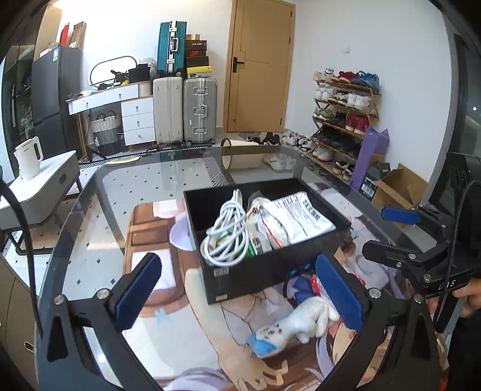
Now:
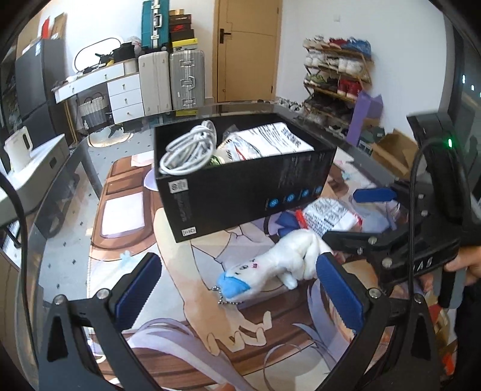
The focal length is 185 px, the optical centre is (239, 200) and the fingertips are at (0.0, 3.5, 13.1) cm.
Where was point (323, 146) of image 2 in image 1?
[340, 221]
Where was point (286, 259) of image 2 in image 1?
[303, 325]
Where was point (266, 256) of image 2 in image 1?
[288, 322]
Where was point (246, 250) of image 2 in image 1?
[269, 312]
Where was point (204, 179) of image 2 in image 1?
[242, 264]
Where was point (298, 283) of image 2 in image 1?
[310, 339]
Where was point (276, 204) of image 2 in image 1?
[295, 272]
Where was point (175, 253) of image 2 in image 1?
[208, 315]
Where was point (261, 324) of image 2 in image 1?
[280, 369]
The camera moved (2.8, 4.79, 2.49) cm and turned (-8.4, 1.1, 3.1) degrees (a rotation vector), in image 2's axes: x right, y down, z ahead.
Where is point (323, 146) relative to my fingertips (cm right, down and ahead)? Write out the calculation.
In image 1: (340, 221)
Lens distortion: too large to triangulate
Depth ~ 18.5 cm
Right of the camera ~ 9.4 cm
Down from the camera ~ -6.0 cm
From the fingertips = (right, down, depth) - fingertips = (9.4, -6.0, 18.5) - (0.0, 3.5, 13.1) = (9.4, -9.5, 5.4) cm
Between the fingers? no
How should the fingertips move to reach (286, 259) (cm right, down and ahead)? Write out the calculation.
In image 1: (303, 325)
Lens distortion: too large to triangulate
Depth ~ 12.4 cm
Right of the camera ~ 3.3 cm
Down from the camera ~ 4.2 cm
From the fingertips = (right, down, depth) - fingertips = (3.3, 4.2, 12.4) - (0.0, 3.5, 13.1) = (3.3, 0.7, -0.7) cm
Between the fingers? maybe
